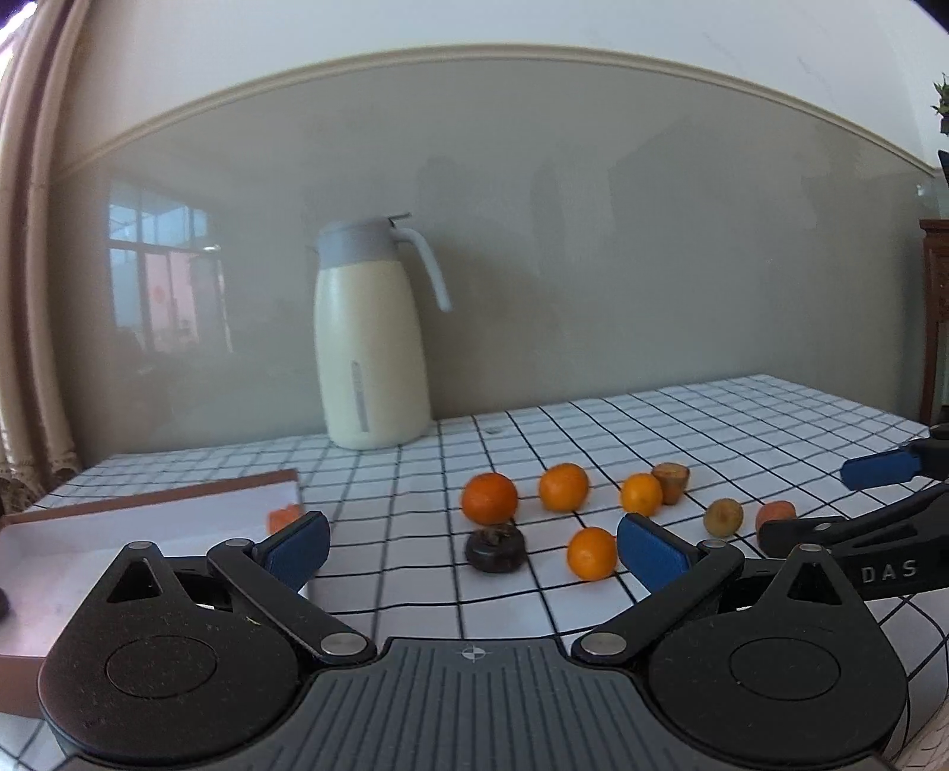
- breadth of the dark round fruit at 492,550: 0.038 meters
